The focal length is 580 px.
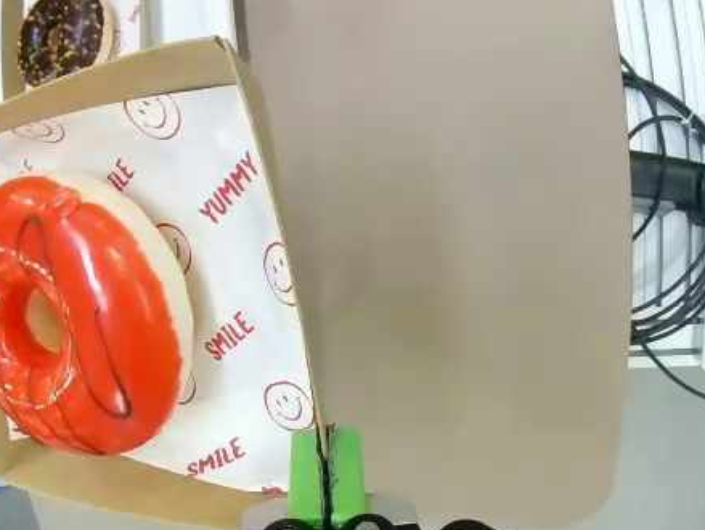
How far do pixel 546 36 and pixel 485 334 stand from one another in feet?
0.669

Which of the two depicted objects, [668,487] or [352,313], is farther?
[668,487]

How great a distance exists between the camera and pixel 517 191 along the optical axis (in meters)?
0.368

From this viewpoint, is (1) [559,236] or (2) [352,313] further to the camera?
(2) [352,313]

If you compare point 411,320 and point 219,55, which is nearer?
point 219,55

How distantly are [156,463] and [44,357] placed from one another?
0.061 metres

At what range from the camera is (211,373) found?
17.3cm

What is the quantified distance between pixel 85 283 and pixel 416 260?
0.908 feet

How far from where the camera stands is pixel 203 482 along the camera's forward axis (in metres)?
0.189

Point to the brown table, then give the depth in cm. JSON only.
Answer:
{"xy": [474, 217], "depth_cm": 37.8}

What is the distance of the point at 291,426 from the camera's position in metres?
0.167

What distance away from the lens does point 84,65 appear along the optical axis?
38.5cm

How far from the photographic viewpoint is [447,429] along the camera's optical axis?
408mm

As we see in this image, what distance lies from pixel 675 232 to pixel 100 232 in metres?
0.469

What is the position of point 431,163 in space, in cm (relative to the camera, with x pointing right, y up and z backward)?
(5.2, 6.7, -37.7)

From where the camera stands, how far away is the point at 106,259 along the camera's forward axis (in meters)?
0.139

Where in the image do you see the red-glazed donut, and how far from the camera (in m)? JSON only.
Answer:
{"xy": [73, 317], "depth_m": 0.142}

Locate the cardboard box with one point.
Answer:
(268, 169)

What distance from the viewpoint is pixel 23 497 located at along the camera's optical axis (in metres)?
1.804

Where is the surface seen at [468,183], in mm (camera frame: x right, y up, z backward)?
(76, 53, -374)
